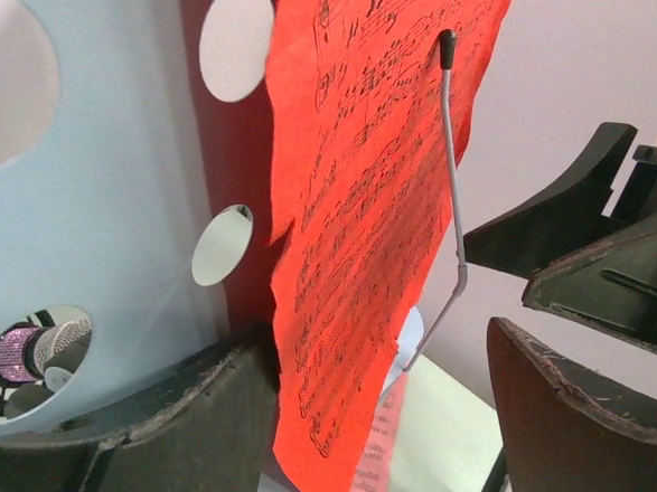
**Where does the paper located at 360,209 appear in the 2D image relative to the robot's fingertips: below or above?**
above

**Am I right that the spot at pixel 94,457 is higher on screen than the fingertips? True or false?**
false

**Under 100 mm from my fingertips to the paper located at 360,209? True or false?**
true

